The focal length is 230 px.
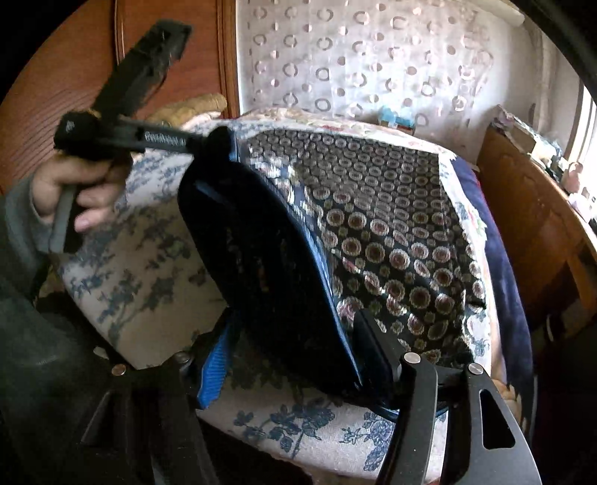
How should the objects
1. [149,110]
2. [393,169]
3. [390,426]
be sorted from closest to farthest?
[390,426] → [393,169] → [149,110]

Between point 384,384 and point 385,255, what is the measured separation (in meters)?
0.120

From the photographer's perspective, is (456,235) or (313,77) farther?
(313,77)

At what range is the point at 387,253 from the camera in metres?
0.176

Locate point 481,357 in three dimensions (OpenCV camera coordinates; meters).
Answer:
(0.157, 0.086, 0.135)

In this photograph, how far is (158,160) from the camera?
0.334 metres

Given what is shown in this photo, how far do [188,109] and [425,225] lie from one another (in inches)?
20.71

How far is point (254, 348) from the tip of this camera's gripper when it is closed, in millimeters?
43

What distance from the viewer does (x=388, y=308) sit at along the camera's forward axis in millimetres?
153

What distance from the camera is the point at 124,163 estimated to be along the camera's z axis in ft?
0.465

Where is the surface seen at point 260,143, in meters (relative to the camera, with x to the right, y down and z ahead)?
(-0.054, -0.167, 0.315)

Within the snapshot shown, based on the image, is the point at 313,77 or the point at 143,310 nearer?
the point at 143,310

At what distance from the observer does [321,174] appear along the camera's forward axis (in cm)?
25.5

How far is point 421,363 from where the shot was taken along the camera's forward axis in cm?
6.9

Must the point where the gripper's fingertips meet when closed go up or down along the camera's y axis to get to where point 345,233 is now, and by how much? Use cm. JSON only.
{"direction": "up", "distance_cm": 5.5}

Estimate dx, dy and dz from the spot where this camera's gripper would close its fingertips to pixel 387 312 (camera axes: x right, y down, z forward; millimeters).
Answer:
(63, 4, 22)

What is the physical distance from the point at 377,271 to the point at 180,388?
0.152m

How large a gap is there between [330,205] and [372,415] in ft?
0.580

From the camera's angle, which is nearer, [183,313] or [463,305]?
[463,305]

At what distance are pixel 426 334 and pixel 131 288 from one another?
24.4 centimetres

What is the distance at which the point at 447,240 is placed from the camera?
18.1 cm

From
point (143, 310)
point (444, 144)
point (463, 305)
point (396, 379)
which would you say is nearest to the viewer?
point (396, 379)

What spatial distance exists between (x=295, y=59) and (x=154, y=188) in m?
2.053

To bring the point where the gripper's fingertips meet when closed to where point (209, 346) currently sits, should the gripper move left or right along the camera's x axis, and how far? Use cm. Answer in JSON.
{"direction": "left", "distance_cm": 3.5}

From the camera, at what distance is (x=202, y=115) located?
44.2 centimetres

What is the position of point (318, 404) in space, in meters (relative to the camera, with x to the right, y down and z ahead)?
(0.014, 0.093, 0.122)

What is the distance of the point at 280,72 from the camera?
162.8cm
